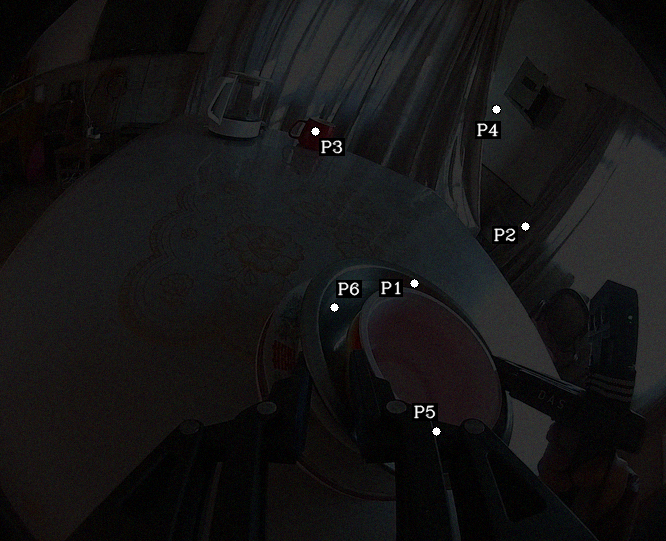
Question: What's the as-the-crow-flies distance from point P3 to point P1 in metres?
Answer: 0.581

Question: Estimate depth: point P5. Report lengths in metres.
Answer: 0.069

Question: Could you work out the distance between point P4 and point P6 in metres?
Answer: 2.662

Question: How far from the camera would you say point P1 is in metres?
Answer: 0.210

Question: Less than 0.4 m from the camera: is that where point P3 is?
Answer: No.

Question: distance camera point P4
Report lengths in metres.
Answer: 1.541

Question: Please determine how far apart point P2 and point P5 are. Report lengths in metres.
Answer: 2.668

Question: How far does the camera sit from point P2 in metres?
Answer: 1.886

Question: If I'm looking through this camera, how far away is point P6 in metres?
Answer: 0.168

